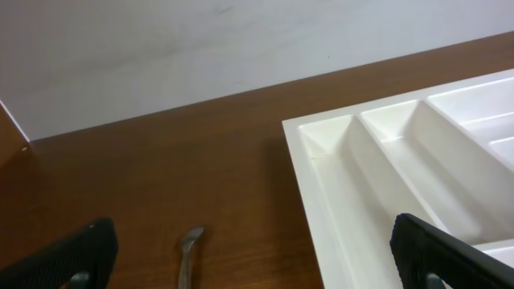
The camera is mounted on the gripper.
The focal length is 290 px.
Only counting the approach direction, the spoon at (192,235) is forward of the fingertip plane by 16.2 cm.
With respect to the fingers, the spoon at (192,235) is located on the left.
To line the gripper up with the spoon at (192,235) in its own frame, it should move 6.9 cm left and 17.2 cm down.
